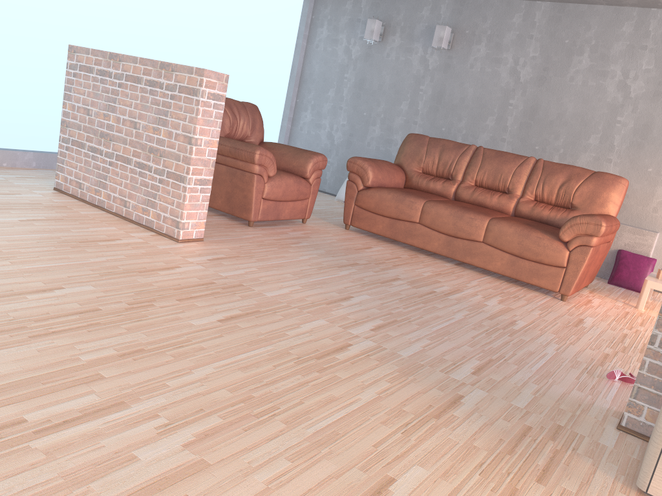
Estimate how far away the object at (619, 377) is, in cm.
272.5
